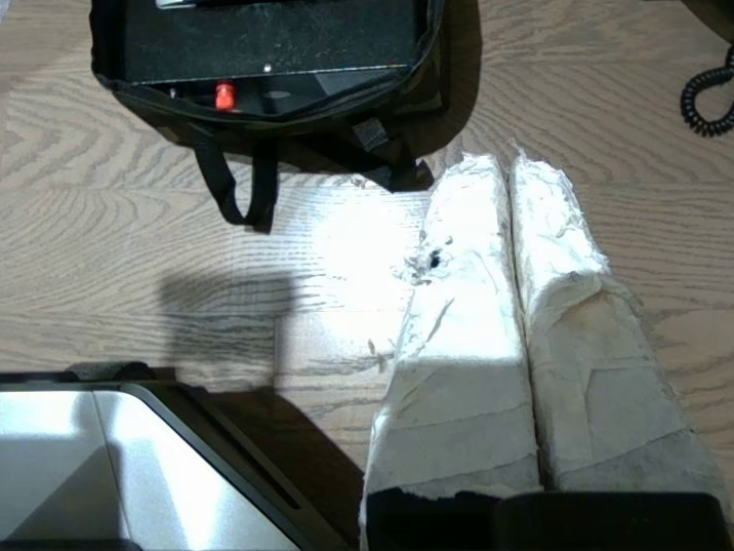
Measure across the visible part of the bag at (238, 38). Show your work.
Actual size ≈ 30.8 cm
Opposite edges: (93, 38), (444, 38)
Size in the image = 444 - 93 = 351 px
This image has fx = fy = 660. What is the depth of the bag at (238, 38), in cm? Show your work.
Depth = focal length * actual size / size in the image = 660 * 30.8 / 351 = 57.9 cm
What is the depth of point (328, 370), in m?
0.681
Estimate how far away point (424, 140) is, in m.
0.718
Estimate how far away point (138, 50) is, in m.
0.583
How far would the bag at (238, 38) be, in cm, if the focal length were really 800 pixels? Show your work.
Depth = focal length * actual size / size in the image = 800 * 30.8 / 351 = 70.2 cm
